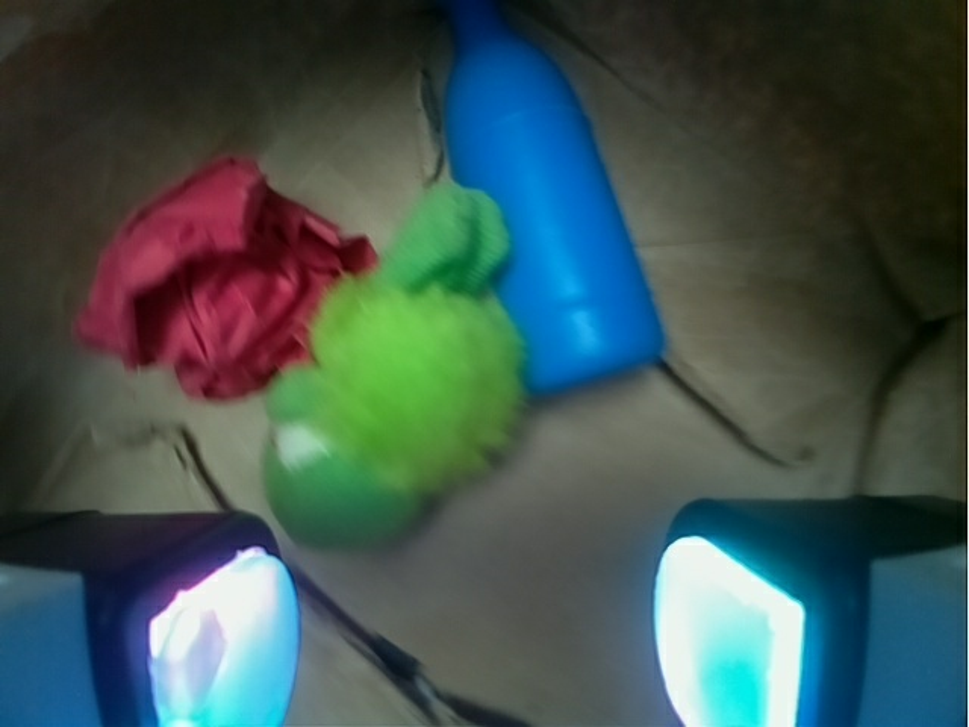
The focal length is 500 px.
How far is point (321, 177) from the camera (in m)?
0.132
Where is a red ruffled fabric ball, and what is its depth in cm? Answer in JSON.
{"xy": [214, 279], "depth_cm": 9.3}
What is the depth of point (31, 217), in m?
0.108
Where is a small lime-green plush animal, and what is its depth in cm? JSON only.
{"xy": [405, 408], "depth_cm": 8.7}
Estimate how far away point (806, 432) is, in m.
0.122
